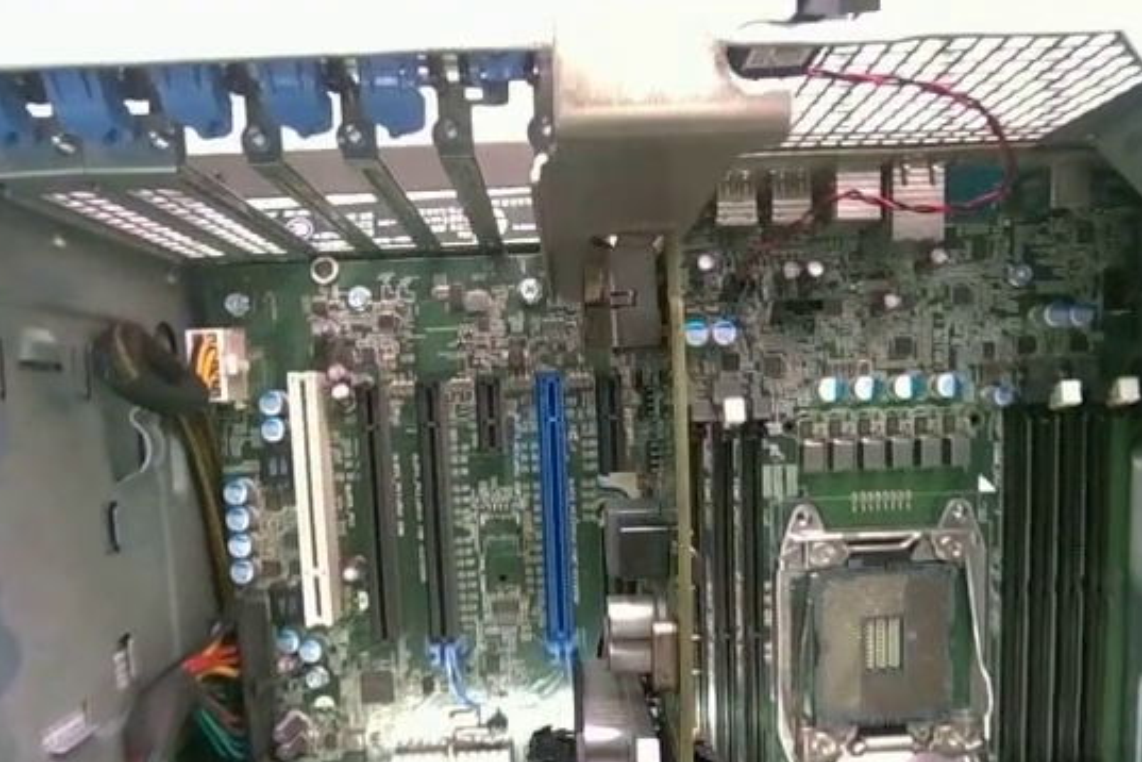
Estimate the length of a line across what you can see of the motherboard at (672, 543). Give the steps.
Actual size: about 31.8 cm
Opposite edges: (231, 534), (1122, 553)
Size in pixels = sqrt((1122 - 231)^2 + (553 - 534)^2) = 891 px
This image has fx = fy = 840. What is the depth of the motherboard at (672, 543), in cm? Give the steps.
Depth = focal length * actual size / size in pixels = 840 * 31.8 / 891 = 30.0 cm
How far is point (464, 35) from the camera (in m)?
0.137
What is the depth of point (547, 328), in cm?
29.0
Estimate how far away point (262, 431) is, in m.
0.284
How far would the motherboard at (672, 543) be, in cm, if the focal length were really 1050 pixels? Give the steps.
Depth = focal length * actual size / size in pixels = 1050 * 31.8 / 891 = 37.5 cm
